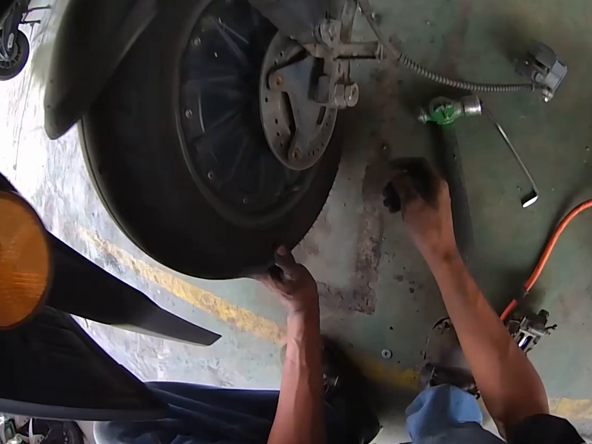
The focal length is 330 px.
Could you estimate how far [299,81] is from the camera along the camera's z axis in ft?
1.03

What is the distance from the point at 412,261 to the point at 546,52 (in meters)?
0.41

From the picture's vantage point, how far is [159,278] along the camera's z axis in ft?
2.81

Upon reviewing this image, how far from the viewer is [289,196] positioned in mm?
449

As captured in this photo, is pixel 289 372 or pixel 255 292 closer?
pixel 289 372

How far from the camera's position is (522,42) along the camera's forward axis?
0.40 metres

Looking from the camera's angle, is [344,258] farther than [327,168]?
Yes

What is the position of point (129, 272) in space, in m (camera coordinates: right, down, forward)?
(-0.535, 0.159, 0.941)

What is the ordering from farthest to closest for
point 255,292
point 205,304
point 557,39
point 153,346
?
1. point 153,346
2. point 205,304
3. point 255,292
4. point 557,39

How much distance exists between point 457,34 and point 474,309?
0.47m

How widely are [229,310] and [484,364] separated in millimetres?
562

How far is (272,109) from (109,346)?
1.21m

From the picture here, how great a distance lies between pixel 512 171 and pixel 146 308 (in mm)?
529

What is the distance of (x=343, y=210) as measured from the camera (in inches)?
23.21

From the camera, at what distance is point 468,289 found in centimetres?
33.9

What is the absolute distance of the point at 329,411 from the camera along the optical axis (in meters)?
0.51

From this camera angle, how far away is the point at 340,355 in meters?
0.61

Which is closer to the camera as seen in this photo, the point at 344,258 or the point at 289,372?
the point at 289,372

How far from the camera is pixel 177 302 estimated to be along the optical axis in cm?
82.2

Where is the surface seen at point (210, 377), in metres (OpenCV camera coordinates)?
(-0.240, 0.410, 0.786)

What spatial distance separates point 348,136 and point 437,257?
0.992 ft

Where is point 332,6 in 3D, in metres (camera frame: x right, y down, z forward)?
(0.032, -0.233, 0.298)

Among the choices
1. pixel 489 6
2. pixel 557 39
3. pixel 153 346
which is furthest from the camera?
pixel 153 346
